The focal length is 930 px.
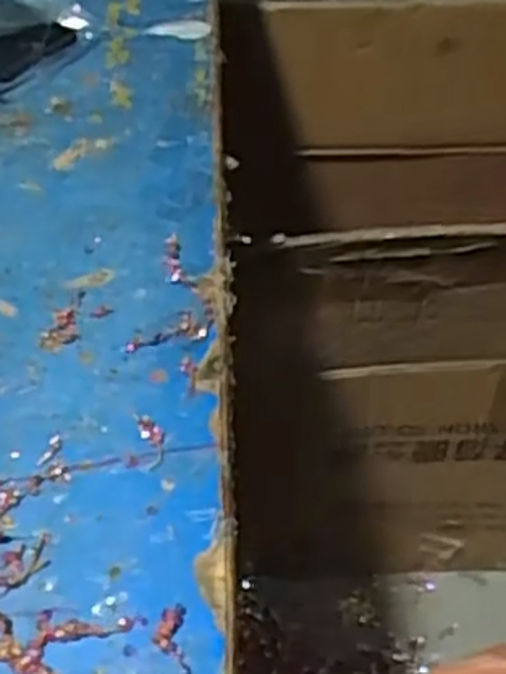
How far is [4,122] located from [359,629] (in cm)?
75.7

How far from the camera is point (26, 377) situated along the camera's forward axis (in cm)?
44.9

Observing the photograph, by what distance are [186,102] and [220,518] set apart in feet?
0.980

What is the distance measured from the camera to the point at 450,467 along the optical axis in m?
0.977

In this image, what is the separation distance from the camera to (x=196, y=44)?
635 millimetres

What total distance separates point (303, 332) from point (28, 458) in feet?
1.330

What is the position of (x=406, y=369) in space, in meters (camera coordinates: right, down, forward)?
(0.138, 0.030, 0.859)

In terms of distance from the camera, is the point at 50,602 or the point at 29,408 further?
the point at 29,408

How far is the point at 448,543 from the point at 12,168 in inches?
29.03

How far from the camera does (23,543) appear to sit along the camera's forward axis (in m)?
0.391

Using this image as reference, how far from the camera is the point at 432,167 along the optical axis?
107.6 centimetres

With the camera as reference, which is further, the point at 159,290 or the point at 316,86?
the point at 316,86

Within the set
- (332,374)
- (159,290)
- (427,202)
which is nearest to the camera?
(159,290)

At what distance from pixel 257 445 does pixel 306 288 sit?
0.788 ft

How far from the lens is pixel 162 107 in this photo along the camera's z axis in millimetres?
583

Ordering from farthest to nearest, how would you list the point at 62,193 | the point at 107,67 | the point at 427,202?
the point at 427,202 → the point at 107,67 → the point at 62,193

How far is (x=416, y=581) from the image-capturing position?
1133mm

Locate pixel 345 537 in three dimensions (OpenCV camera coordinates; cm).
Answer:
(10.5, 23.2, 108.3)

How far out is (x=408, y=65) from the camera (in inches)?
37.80

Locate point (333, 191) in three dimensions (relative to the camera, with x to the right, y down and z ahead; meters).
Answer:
(0.094, -0.171, 1.108)

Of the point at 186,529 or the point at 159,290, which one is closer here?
the point at 186,529

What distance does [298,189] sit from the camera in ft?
3.597

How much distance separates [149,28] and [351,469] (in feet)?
1.675
